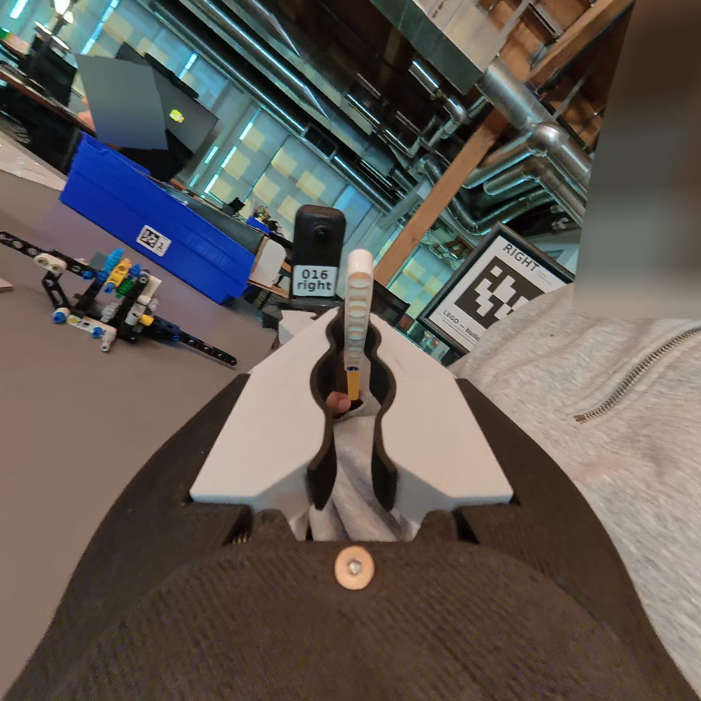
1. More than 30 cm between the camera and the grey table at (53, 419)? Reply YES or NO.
NO
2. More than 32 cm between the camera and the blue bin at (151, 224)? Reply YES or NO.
YES
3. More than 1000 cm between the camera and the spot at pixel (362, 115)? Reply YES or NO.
NO
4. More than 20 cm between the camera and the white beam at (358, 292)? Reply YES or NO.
NO
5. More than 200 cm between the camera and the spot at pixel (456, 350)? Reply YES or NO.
NO
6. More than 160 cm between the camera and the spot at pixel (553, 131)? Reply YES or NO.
YES
